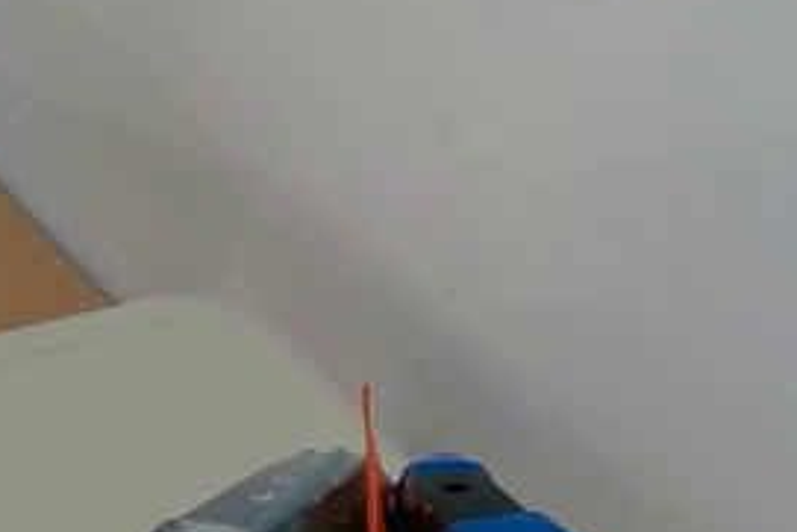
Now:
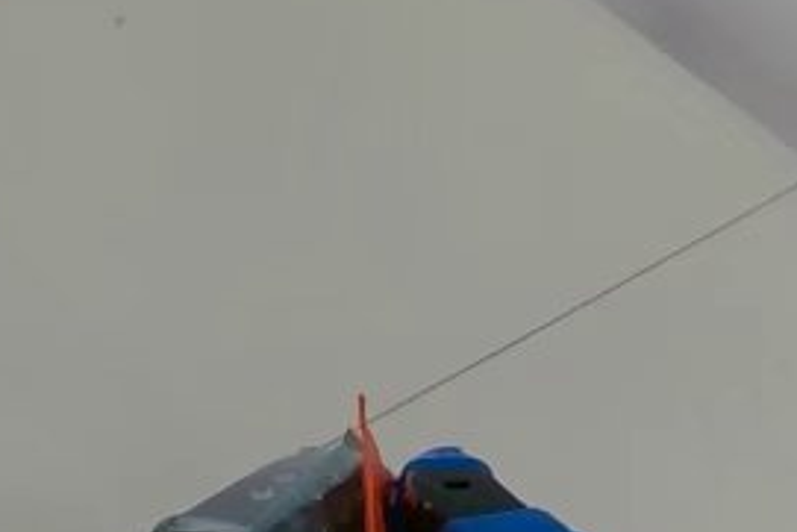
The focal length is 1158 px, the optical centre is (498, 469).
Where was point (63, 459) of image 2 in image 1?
out of view
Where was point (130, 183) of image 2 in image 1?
out of view
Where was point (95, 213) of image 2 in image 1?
out of view
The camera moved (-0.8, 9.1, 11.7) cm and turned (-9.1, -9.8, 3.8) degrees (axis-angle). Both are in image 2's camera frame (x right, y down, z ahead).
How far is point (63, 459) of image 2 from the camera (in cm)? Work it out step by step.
In image 1: out of view, so can't triangulate
Estimated depth: about 30.0 cm
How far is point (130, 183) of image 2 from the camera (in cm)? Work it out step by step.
In image 1: out of view, so can't triangulate
Estimated depth: about 37.1 cm
